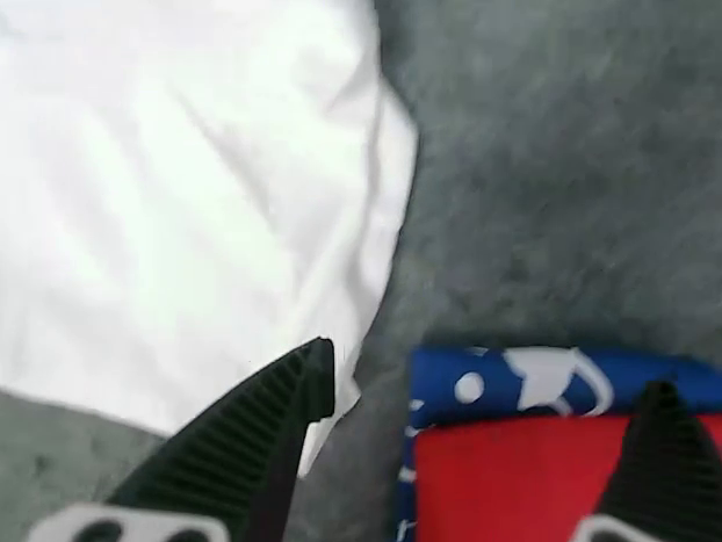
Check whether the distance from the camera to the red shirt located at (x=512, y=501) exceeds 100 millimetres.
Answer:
Yes
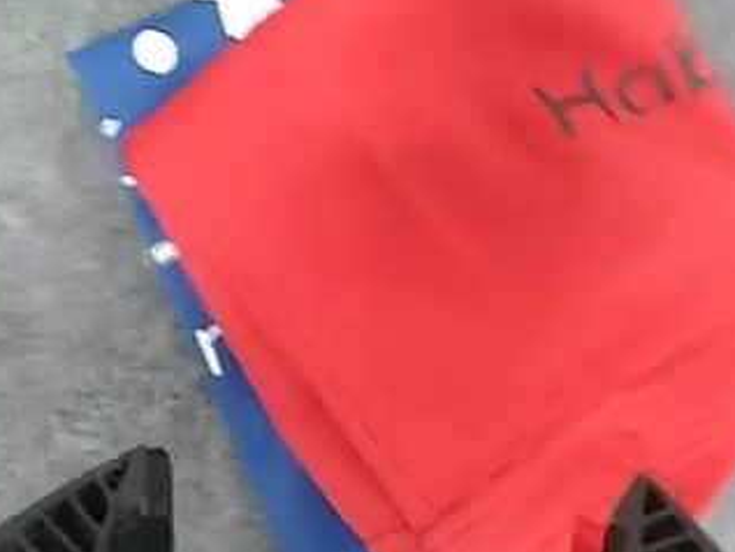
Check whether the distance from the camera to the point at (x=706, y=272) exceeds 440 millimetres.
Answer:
No
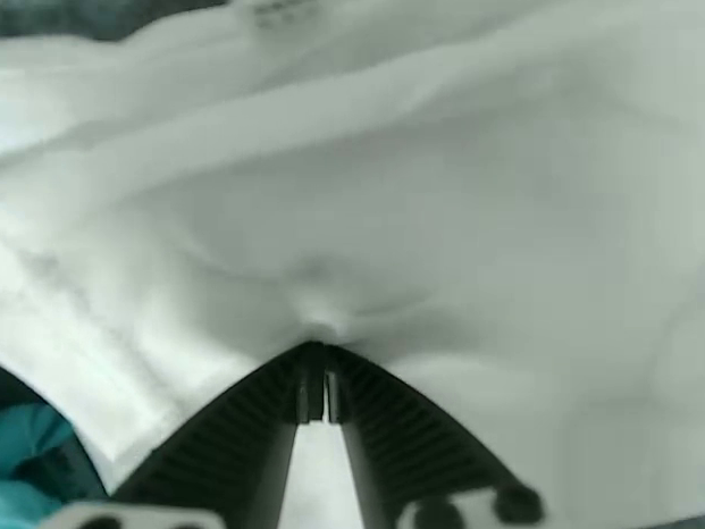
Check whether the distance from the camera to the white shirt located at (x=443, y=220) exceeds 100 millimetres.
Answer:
Yes
